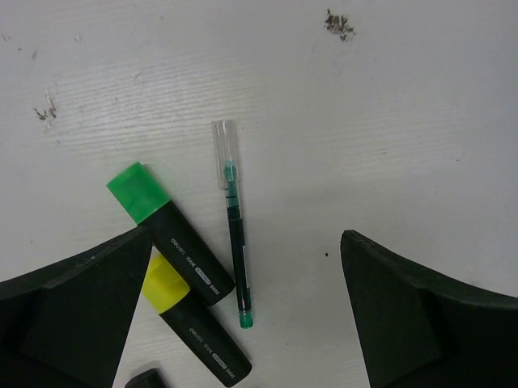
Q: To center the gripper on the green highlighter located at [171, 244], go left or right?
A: Left
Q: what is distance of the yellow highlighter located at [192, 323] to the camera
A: 0.207 metres
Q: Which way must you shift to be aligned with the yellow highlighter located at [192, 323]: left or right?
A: Left
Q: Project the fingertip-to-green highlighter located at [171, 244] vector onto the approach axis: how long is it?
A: 0.023 metres
